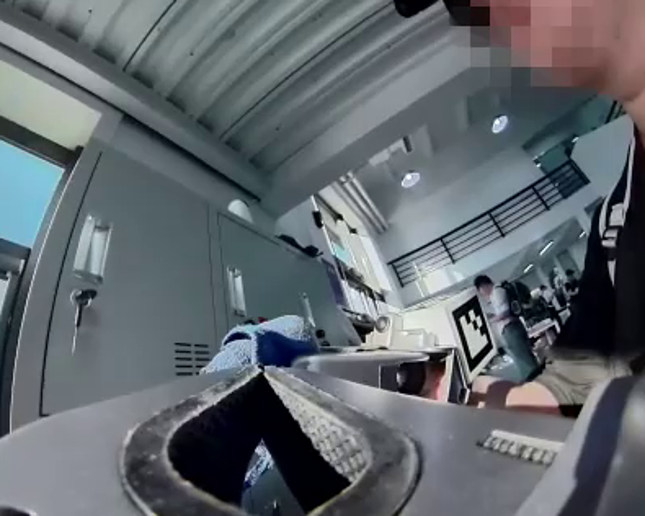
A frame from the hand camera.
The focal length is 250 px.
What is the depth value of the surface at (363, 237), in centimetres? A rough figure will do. The depth is 630 cm.
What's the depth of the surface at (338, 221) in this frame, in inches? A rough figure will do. About 228 in.
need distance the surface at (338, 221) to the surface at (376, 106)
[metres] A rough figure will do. Roughly 4.31 m in a straight line.
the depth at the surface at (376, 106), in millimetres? I'd estimate 1489 mm.
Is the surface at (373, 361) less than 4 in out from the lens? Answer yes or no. no
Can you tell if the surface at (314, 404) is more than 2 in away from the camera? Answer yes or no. yes
